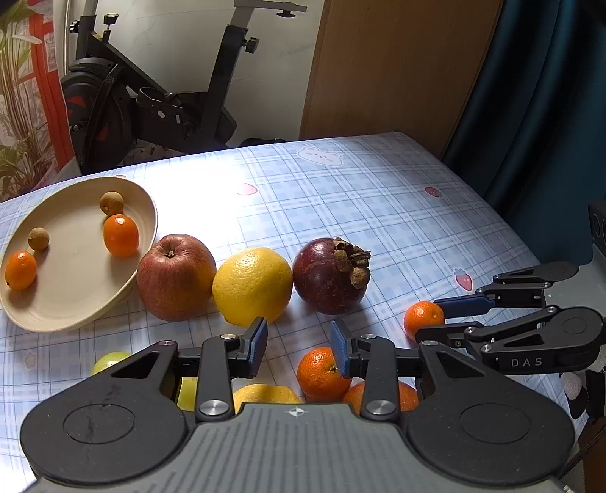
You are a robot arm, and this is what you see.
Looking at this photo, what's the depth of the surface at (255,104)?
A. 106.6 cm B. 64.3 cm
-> A
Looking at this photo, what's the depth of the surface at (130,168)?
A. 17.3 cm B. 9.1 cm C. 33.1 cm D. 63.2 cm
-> C
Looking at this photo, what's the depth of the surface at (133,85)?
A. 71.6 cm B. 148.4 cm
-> A
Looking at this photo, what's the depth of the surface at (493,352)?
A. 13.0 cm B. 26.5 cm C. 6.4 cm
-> A
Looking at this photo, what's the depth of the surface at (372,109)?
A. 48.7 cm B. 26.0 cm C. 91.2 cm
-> A
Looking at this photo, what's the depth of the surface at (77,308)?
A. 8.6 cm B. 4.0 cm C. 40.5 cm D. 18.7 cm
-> D
